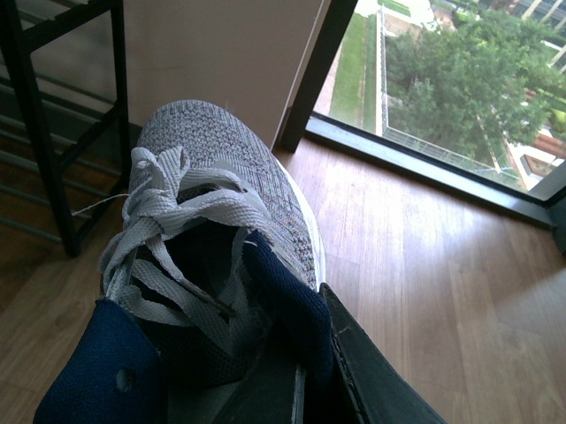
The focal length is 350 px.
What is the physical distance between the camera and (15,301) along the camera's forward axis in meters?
0.571

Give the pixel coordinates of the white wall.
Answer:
[212, 63]

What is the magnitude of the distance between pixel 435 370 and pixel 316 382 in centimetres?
72.1

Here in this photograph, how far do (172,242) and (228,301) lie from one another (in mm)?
31

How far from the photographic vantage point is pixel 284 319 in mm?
71

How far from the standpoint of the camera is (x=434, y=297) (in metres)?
0.785

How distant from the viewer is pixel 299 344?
6.8 cm

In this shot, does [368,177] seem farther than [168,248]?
Yes

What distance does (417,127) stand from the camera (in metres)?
1.030

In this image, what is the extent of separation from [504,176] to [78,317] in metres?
1.179

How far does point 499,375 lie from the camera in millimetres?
702

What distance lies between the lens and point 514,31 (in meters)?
0.806

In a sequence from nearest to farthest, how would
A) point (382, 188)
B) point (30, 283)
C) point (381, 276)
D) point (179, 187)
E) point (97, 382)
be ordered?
point (97, 382)
point (179, 187)
point (30, 283)
point (381, 276)
point (382, 188)

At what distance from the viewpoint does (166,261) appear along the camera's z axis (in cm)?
10.1

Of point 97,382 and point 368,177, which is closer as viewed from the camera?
point 97,382

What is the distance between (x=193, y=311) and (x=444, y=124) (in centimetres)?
107.1

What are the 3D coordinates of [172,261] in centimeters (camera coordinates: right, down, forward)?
(-3.2, 1.3, 10.2)

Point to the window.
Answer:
(459, 96)

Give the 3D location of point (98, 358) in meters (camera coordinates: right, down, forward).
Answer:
(-0.043, 0.033, 0.082)
